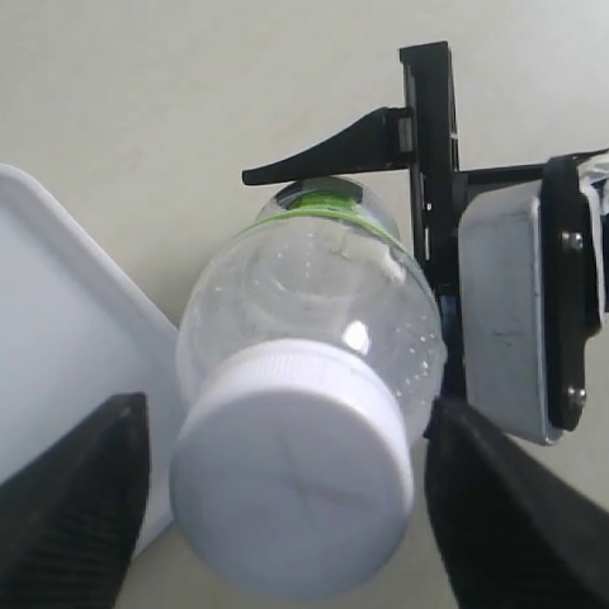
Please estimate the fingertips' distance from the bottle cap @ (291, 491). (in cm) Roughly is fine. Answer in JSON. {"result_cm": 3}
